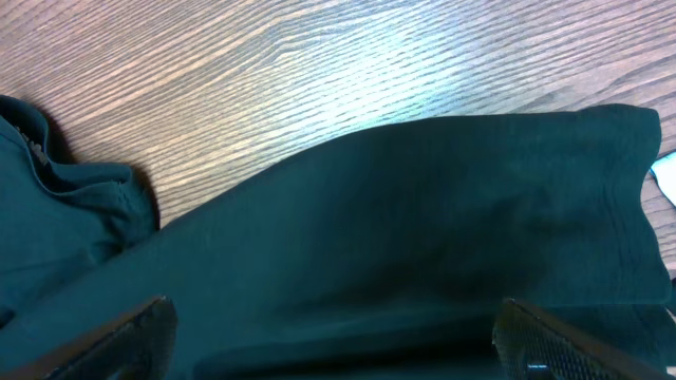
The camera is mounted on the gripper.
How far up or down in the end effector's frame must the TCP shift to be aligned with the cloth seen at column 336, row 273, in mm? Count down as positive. 78
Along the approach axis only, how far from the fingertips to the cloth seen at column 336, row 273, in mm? 115
